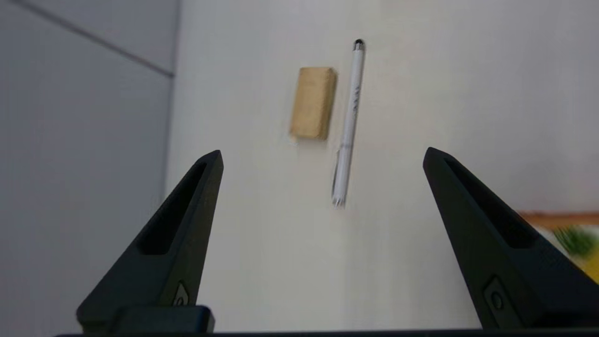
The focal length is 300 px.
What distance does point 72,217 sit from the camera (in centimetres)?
26.7

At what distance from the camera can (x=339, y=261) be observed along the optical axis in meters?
0.255

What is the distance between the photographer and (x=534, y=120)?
0.207 m

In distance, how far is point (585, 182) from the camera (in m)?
0.192

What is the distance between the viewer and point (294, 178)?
0.282 meters

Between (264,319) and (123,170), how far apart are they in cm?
20.1

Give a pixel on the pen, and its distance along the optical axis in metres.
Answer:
(348, 122), 0.264 metres

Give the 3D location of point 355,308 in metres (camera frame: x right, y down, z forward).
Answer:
(0.042, 0.111, 0.245)

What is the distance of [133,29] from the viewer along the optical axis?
31.8 cm

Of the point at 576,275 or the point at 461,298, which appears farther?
the point at 461,298

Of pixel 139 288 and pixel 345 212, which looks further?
pixel 345 212

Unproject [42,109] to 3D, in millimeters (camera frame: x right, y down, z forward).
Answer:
(-223, -54, 255)

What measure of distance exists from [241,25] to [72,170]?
0.725 ft

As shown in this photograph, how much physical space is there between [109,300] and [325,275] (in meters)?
0.214

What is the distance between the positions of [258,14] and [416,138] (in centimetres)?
21.4

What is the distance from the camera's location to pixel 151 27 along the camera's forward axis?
0.333m

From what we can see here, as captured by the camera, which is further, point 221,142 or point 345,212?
point 221,142

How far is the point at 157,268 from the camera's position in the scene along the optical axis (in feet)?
0.228
